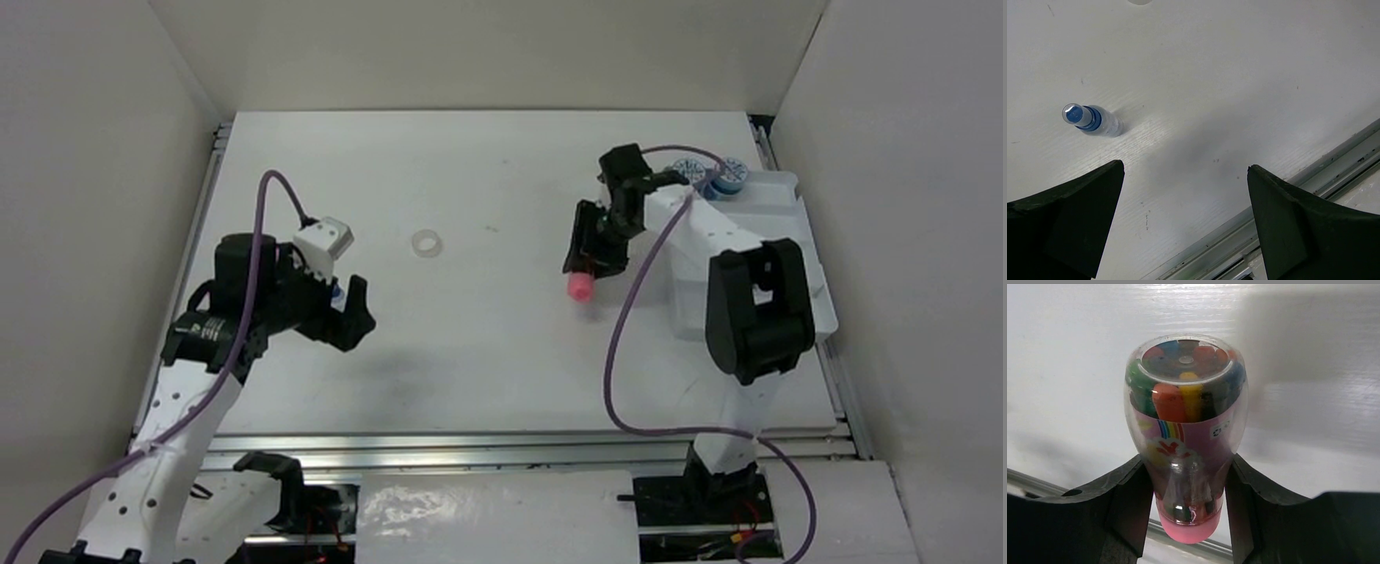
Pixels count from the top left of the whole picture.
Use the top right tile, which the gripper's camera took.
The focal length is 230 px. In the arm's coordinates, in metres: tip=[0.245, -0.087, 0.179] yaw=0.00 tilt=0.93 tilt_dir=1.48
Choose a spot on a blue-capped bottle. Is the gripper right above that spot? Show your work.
Blue-capped bottle: pixel (1094, 118)
Where the gripper would land: (1175, 159)
Gap right in the picture ≈ -0.077 m
Gap up in the picture ≈ 0.040 m
Picture right, in the arm's axes = (cos(yaw), sin(yaw)) = (cos(0.00), sin(0.00)) = (1.000, 0.000)
Picture up, in the arm's axes = (-sin(yaw), cos(yaw)) = (0.000, 1.000)
Move = gap right * picture right + gap up * picture up = -0.077 * (1.000, 0.000) + 0.040 * (0.000, 1.000) = (-0.077, 0.040) m
New position = tip + move = (0.245, -0.087) + (-0.077, 0.040) = (0.168, -0.047) m
Distance to move = sqrt((-0.077)^2 + 0.040^2) = 0.087 m
Lined up (within 0.02 m)? 0.087 >= 0.02, so no
